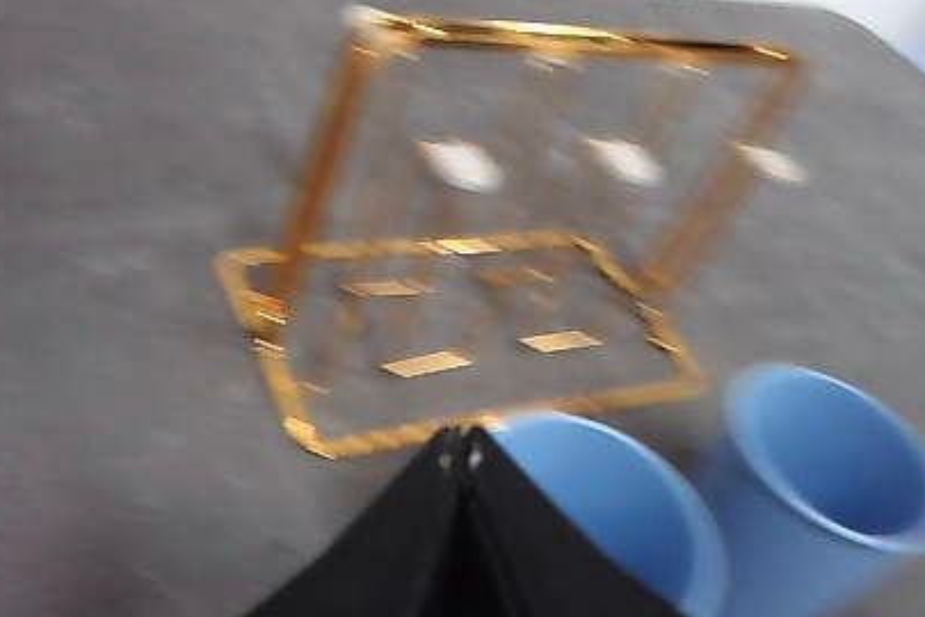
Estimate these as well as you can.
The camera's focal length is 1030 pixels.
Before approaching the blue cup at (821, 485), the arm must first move 0.147m right and 0.165m down.
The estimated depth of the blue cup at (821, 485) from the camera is 0.423m.
